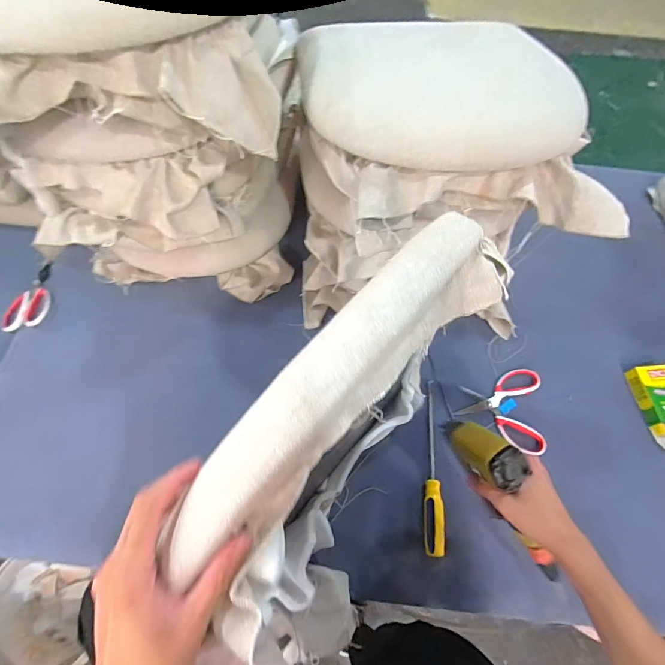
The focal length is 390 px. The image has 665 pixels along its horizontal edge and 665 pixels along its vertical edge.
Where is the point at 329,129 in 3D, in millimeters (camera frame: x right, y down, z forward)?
(-4, -293, 562)

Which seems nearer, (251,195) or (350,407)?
(350,407)

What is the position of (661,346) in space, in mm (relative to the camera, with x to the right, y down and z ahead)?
(720, 31, 850)

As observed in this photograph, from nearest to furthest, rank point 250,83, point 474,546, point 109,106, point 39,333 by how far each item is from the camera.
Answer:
point 109,106 < point 250,83 < point 474,546 < point 39,333

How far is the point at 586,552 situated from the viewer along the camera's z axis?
400mm

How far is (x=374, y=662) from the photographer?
0.513m

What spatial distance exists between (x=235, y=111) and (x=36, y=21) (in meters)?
0.224

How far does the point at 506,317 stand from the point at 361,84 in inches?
19.65

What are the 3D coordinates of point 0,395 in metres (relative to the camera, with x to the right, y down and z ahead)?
(-0.597, 0.114, 0.699)

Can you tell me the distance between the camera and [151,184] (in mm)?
604

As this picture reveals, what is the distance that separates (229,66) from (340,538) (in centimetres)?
72.5

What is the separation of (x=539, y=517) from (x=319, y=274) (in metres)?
0.552

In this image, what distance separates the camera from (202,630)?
0.256m

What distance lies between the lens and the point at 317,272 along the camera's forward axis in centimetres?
79.5

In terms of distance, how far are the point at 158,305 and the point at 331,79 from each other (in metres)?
0.548

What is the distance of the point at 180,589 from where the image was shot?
0.257 m

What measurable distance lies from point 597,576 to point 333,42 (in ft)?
2.703

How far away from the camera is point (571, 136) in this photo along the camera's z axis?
58.3cm

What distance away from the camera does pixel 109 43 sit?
43.8 cm

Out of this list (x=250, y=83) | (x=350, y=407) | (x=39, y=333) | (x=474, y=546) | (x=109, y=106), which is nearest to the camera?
(x=350, y=407)

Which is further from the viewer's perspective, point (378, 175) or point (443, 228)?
point (378, 175)

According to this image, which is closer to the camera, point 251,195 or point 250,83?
point 250,83

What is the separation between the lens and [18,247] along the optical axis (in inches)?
35.88
